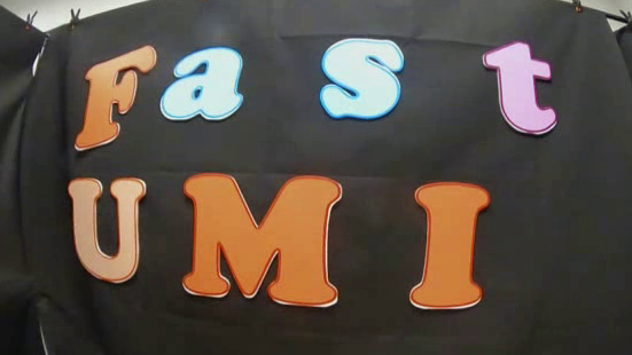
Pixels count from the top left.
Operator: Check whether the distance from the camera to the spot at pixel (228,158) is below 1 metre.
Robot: yes
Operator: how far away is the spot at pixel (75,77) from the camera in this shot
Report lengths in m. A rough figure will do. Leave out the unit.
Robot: 0.87
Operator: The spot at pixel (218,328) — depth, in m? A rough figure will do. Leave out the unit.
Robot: 0.74
